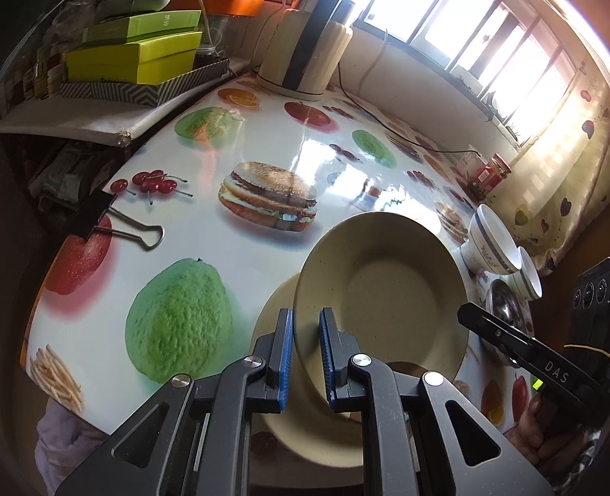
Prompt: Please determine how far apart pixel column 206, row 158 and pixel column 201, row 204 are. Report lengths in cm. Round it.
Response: 6

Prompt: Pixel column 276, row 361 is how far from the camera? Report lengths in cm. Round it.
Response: 8

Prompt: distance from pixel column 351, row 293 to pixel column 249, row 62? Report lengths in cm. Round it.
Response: 65

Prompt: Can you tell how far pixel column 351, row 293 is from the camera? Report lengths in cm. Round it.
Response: 14

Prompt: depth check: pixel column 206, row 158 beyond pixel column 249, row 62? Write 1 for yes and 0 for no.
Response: 0

